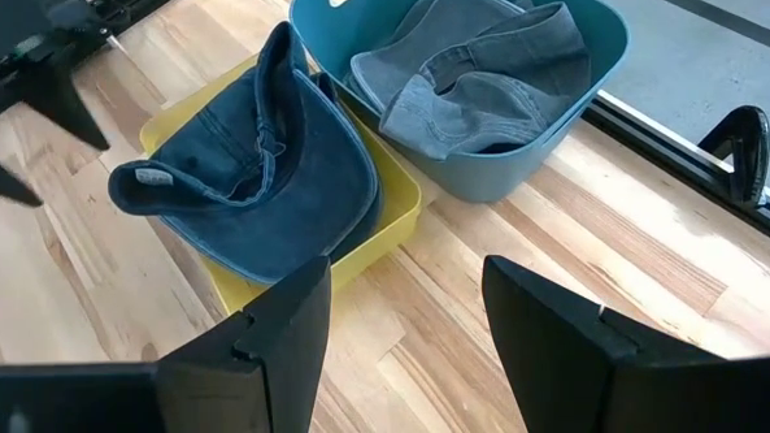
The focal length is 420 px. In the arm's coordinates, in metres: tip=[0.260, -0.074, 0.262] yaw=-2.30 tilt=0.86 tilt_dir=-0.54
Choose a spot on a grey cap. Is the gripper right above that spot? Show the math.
Grey cap: at (471, 82)
Spot straight below the gripper: (454, 373)
Error right in the image ≈ 0.040 m
Error up in the image ≈ 0.245 m
Image right, in the arm's axes = (cos(yaw), sin(yaw)) = (cos(-2.30), sin(-2.30)) = (-0.666, -0.746)
Image up, in the arm's axes = (-sin(yaw), cos(yaw)) = (0.746, -0.666)
Move = error right * image right + error up * image up = 0.040 * (-0.666, -0.746) + 0.245 * (0.746, -0.666) = (0.156, -0.193) m
Target = tip + move = (0.260, -0.074) + (0.156, -0.193) = (0.416, -0.267) m
Length of the move = sqrt(0.156^2 + (-0.193)^2) = 0.248 m
Lined up (within 0.02 m)? 0.248 >= 0.02, so no
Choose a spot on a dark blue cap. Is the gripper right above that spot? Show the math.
Dark blue cap: at (262, 160)
Spot straight below the gripper: (454, 373)
Error right in the image ≈ -0.149 m
Error up in the image ≈ 0.168 m
Image right, in the arm's axes = (cos(yaw), sin(yaw)) = (cos(-2.30), sin(-2.30)) = (-0.666, -0.746)
Image up, in the arm's axes = (-sin(yaw), cos(yaw)) = (0.746, -0.666)
Move = error right * image right + error up * image up = -0.149 * (-0.666, -0.746) + 0.168 * (0.746, -0.666) = (0.225, -0.001) m
Target = tip + move = (0.260, -0.074) + (0.225, -0.001) = (0.485, -0.075) m
Length of the move = sqrt(0.225^2 + (-0.001)^2) = 0.225 m
Lined up (within 0.02 m)? 0.225 >= 0.02, so no
